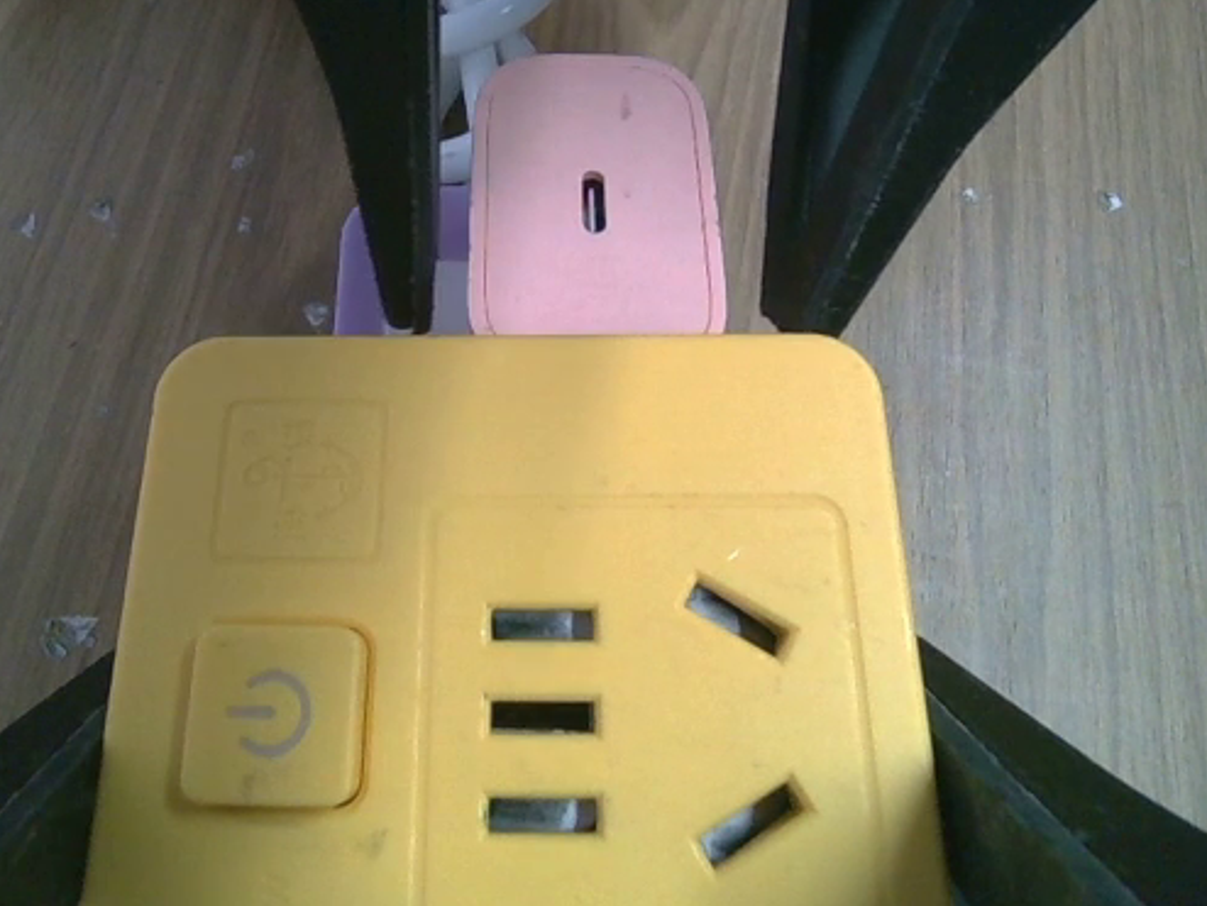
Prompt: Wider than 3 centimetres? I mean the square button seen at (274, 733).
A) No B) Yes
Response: A) No

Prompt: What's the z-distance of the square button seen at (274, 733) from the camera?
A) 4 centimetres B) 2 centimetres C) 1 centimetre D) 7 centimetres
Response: D) 7 centimetres

